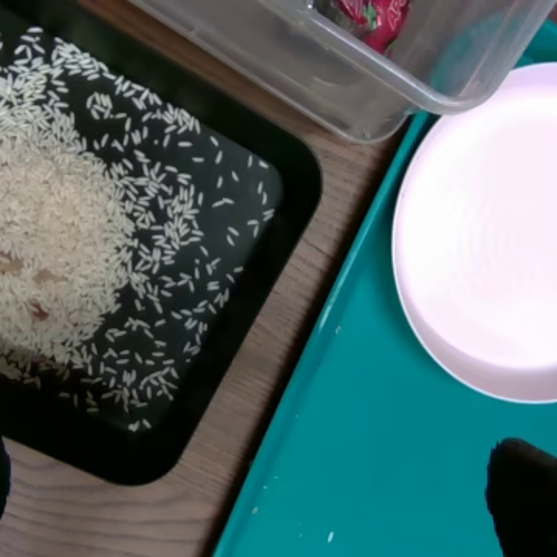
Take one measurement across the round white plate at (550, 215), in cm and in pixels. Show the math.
True span ≈ 18.7 cm
Edges: (547, 64), (547, 401)
Span in the image = 401 - 64 = 337 px
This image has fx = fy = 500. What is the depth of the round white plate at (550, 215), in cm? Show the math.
Distance from the camera = focal length × true span / span in the image = 500 × 18.7 / 337 = 27.7 cm
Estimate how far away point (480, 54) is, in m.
0.191
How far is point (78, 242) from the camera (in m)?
0.260
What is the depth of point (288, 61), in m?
0.260
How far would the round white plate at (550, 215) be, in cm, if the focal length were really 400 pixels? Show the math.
Distance from the camera = focal length × true span / span in the image = 400 × 18.7 / 337 = 22.2 cm
